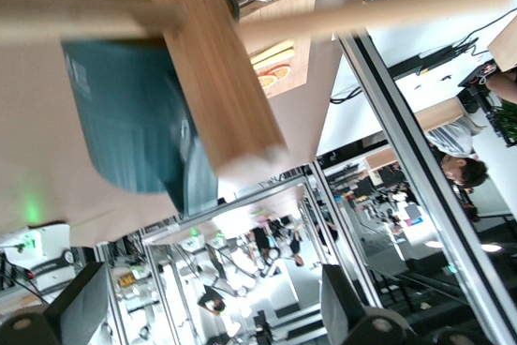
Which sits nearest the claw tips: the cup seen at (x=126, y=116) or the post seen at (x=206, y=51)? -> The cup.
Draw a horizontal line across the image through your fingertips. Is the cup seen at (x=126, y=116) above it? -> Yes.
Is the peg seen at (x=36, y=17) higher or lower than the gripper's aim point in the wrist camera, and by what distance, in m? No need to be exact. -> Up by 0.10 m.
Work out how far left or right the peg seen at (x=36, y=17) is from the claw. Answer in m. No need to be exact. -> Left by 0.03 m.
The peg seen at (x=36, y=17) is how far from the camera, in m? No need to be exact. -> 0.08 m.
